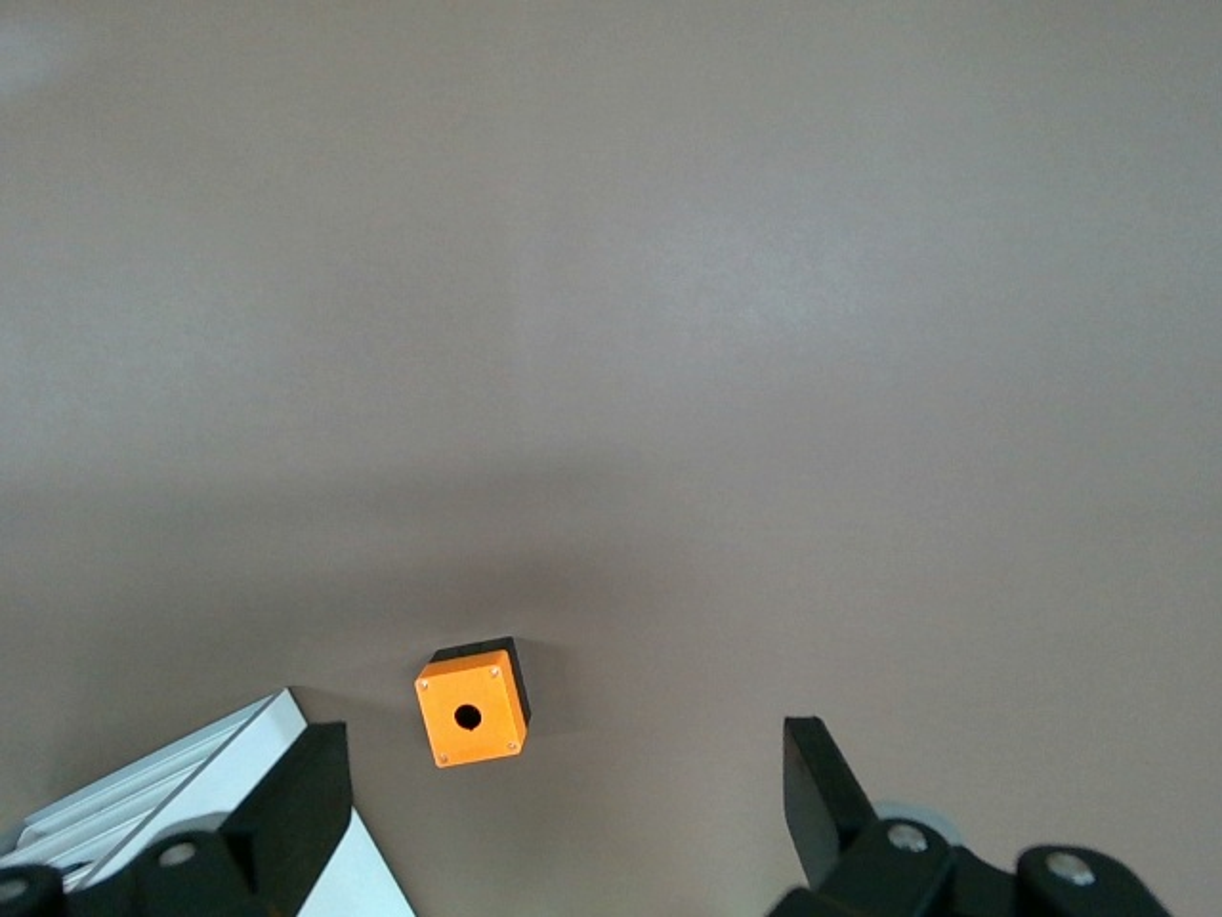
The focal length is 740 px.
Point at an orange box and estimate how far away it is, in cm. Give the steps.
Position in the image: (468, 688)
Edges: (461, 645), (484, 760)
Apparent size = √((484 − 461)² + (760 − 645)²) = 117 px
Actual size ≈ 9.7 cm
Depth = focal length × actual size ÷ apparent size = 740 × 9.7 ÷ 117 = 61.4 cm
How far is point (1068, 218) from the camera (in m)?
0.58
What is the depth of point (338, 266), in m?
0.61
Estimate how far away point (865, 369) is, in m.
0.60
